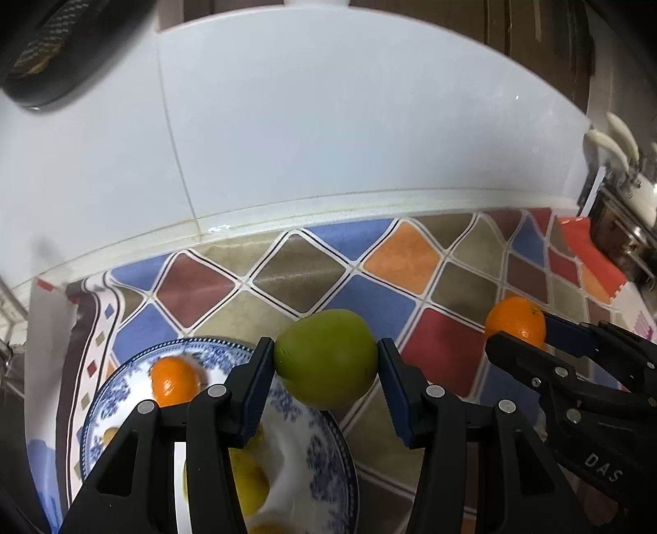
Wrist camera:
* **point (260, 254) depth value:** 225mm
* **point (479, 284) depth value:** 234mm
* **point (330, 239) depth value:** 231mm
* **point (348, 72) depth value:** 153mm
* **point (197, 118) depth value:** 152mm
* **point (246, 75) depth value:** 139mm
